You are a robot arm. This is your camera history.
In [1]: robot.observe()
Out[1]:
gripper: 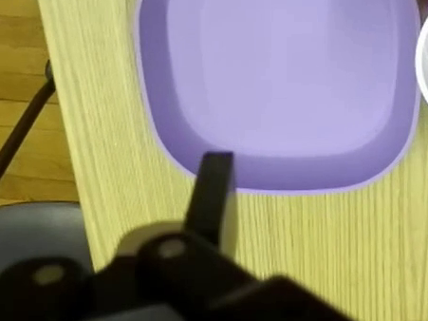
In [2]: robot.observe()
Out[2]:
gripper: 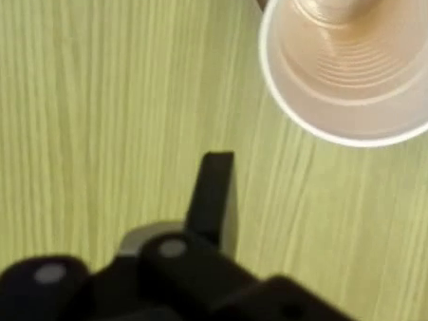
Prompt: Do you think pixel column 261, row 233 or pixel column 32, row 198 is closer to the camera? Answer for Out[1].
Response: Pixel column 261, row 233.

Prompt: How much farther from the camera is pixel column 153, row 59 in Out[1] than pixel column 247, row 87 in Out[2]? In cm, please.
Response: 6.7 centimeters.

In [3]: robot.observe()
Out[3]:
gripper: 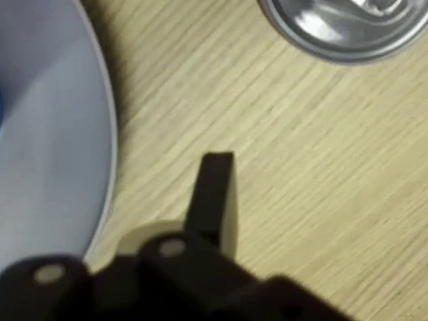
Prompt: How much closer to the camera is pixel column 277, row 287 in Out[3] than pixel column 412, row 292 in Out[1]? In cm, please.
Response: 44.9 centimeters.

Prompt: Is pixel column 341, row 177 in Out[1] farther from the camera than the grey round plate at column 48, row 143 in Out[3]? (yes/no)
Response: Yes.

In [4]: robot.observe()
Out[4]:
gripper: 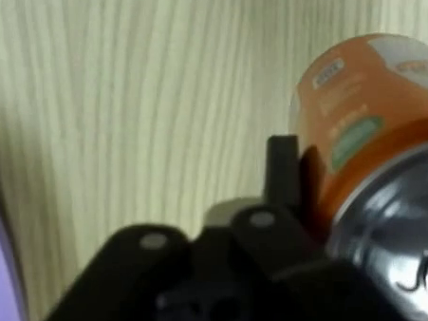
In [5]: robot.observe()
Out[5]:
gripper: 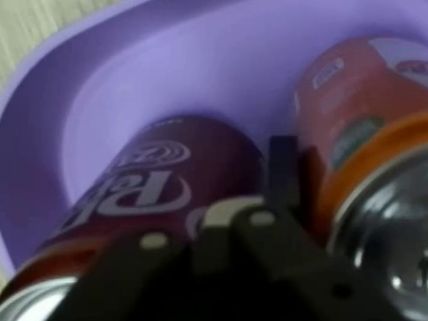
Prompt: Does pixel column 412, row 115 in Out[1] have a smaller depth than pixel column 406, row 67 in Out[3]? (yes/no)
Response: No.

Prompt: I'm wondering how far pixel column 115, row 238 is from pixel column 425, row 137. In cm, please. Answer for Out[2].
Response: About 21.1 centimeters.

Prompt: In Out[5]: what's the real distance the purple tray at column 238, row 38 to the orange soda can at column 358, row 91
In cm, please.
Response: About 8.5 centimeters.

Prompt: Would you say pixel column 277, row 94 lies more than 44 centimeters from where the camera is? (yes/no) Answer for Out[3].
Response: No.

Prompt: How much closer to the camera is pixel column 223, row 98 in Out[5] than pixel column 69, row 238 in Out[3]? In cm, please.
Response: 9.8 centimeters.

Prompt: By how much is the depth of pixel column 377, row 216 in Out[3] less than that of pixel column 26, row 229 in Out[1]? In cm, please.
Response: 69.8 centimeters.

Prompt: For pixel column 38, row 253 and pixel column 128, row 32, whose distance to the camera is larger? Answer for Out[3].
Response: Pixel column 38, row 253.

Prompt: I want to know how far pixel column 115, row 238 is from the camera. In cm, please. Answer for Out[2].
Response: About 47.1 centimeters.

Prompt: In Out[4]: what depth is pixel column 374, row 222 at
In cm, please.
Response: About 12.4 centimeters.

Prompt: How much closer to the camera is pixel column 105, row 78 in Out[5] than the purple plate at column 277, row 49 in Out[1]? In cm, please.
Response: 22.0 centimeters.

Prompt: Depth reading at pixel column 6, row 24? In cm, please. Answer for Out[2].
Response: About 40.9 centimeters.

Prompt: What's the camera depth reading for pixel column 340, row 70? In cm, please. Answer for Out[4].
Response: About 17.0 centimeters.

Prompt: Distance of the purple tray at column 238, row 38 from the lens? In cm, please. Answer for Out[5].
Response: About 23.4 centimeters.

